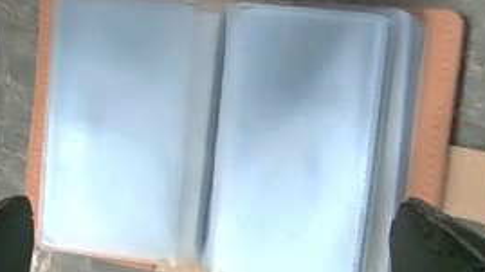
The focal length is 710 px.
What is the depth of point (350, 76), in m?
0.22
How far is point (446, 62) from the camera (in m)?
0.22
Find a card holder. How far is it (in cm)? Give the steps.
Pixel: (303, 69)
Edge pixels: (216, 148), (374, 162)
Apparent size = sqrt((374 - 216)^2 + (162 - 148)^2) = 159 px
True size: about 5.6 cm
Depth = focal length * true size / apparent size = 710 * 5.6 / 159 = 25.0 cm
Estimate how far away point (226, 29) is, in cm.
24.8
